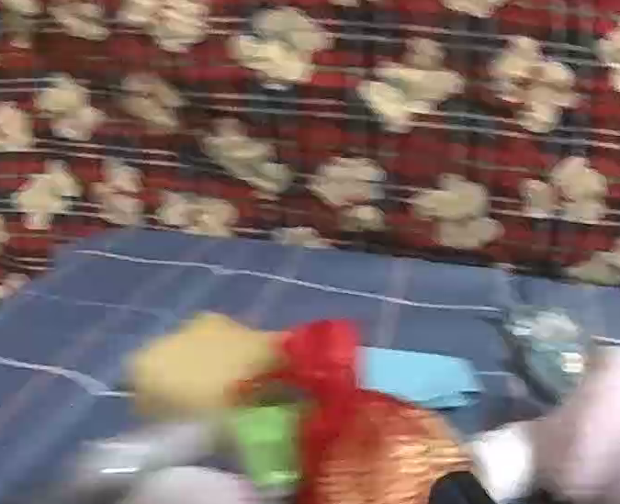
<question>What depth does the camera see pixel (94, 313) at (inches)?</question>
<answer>14.8 inches.</answer>
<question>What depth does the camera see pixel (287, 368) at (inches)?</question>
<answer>9.0 inches.</answer>
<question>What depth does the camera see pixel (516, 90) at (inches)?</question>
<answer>16.9 inches.</answer>
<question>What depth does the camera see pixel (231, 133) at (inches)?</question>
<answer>19.5 inches.</answer>
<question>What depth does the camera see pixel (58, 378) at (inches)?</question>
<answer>11.7 inches.</answer>
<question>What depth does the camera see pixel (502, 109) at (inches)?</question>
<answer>17.3 inches.</answer>
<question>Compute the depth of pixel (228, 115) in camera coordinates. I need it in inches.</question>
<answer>19.2 inches.</answer>
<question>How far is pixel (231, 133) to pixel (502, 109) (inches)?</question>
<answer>9.4 inches.</answer>
